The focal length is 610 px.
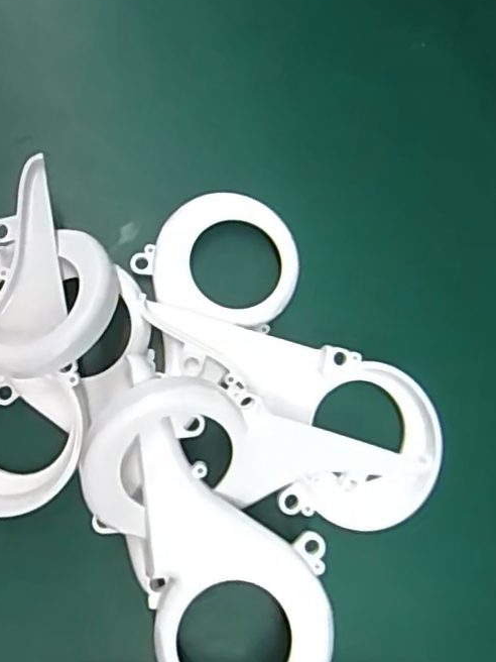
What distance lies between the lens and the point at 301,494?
176mm

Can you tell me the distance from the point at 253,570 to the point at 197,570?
14 millimetres

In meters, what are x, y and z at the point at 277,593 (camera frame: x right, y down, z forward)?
(0.006, 0.063, 0.164)

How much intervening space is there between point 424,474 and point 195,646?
76 millimetres

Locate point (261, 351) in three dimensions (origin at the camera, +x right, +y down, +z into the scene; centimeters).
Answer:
(0.3, 0.4, 18.0)

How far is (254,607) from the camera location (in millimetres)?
164

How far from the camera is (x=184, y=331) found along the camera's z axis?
175mm

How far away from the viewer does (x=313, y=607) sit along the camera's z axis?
6.51 inches

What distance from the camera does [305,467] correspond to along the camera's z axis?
0.570 ft

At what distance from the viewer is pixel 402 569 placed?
0.197 m

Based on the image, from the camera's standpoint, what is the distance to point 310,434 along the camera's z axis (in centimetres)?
17.0

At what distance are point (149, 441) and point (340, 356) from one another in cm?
5.9

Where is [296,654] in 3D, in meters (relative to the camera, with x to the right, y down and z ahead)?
(0.011, 0.077, 0.165)

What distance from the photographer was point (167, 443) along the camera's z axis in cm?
15.8

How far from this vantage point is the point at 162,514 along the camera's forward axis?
0.160 m
